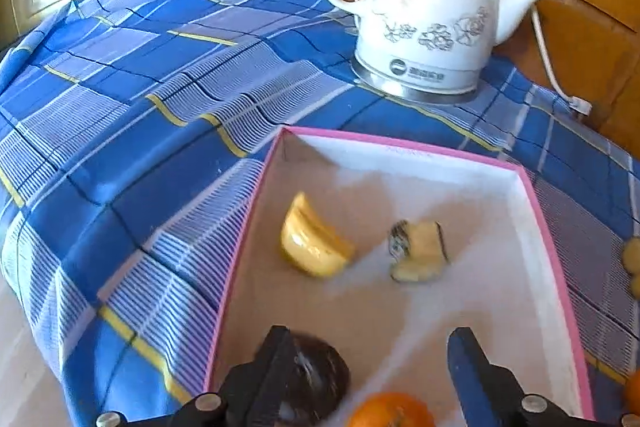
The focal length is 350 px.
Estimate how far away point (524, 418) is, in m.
0.070
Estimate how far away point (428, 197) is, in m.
0.257
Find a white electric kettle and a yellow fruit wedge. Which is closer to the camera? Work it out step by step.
White electric kettle: at (434, 17), depth ≈ 27.9 cm
Yellow fruit wedge: at (313, 246), depth ≈ 18.7 cm
Depths: 18.7 < 27.9
Closer to the camera: yellow fruit wedge
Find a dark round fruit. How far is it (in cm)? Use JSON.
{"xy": [319, 383], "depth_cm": 14.3}
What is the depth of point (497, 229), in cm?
24.9
